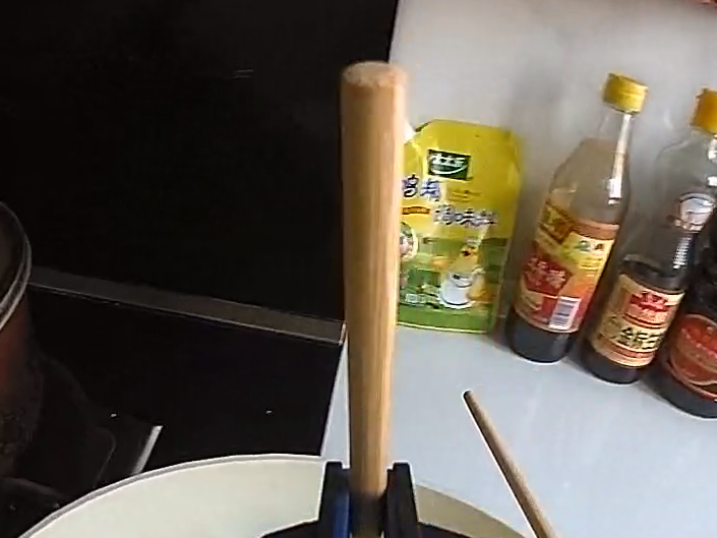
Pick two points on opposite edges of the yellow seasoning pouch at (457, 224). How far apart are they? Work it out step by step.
Actual size ~ 17.8 cm
Edges: (450, 330), (464, 122)
Apparent size = sqrt((464 - 450)**2 + (330 - 122)**2) = 208 px
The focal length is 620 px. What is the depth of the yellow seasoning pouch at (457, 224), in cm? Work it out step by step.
Depth = focal length * actual size / apparent size = 620 * 17.8 / 208 = 53.1 cm
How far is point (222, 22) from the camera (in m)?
0.39
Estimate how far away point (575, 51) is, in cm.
44.8
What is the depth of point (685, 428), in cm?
48.3
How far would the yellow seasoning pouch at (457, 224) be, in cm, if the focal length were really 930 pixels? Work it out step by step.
Depth = focal length * actual size / apparent size = 930 * 17.8 / 208 = 79.6 cm
